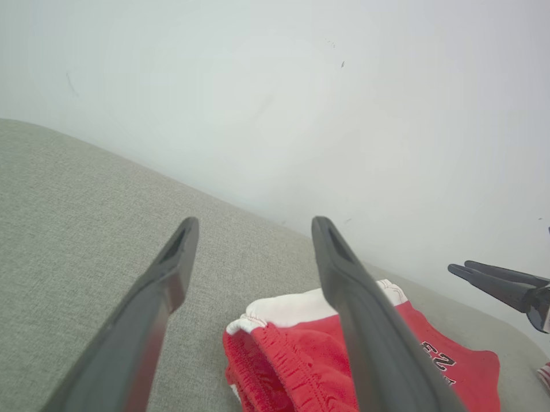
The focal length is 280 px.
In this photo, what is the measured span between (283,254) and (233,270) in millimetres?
99

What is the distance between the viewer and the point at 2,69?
434 millimetres

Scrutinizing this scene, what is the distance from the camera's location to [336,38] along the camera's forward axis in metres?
0.455

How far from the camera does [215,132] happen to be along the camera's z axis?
51.0 cm

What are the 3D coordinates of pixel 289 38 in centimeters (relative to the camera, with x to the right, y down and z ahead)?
(2.4, -26.6, 45.1)

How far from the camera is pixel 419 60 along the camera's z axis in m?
0.475

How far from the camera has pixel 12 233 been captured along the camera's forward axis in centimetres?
19.2

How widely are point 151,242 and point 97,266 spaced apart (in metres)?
0.056

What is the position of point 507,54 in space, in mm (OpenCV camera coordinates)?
(380, -248, 473)

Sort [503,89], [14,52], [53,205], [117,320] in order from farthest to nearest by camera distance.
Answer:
1. [503,89]
2. [14,52]
3. [53,205]
4. [117,320]

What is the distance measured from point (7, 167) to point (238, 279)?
0.252 meters

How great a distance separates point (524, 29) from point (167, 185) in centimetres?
60.1

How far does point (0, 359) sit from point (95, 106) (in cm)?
46.4

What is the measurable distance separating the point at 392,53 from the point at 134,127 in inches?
18.03

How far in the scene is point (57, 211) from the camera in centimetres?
22.9

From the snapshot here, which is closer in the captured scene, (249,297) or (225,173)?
(249,297)

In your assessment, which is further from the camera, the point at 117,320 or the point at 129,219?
the point at 129,219

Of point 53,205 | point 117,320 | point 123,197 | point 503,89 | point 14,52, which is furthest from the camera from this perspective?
point 503,89

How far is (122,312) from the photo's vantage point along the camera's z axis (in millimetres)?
68

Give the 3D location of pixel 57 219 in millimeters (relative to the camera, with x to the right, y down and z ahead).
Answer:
(-187, 11, 222)

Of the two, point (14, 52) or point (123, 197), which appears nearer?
point (123, 197)

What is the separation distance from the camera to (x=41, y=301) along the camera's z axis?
0.543ft

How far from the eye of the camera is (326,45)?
45.9 cm
